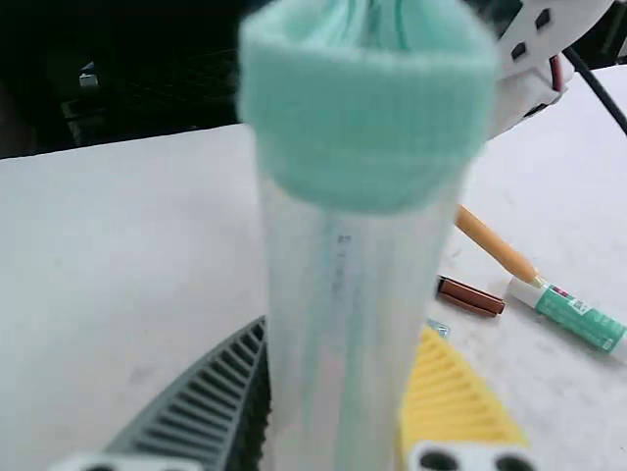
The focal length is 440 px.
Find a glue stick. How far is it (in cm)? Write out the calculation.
Position in the image: (552, 301)
Edge pixels: (565, 327), (580, 301)
Span in pixels = √((580 − 565)² + (327 − 301)²) = 30 px
Physical span ≈ 1.9 cm
Distance from the camera = focal length × physical span ÷ span in pixels = 440 × 1.9 ÷ 30 = 27.9 cm
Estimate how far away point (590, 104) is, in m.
0.519
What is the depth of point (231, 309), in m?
0.296
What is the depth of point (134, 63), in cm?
71.2
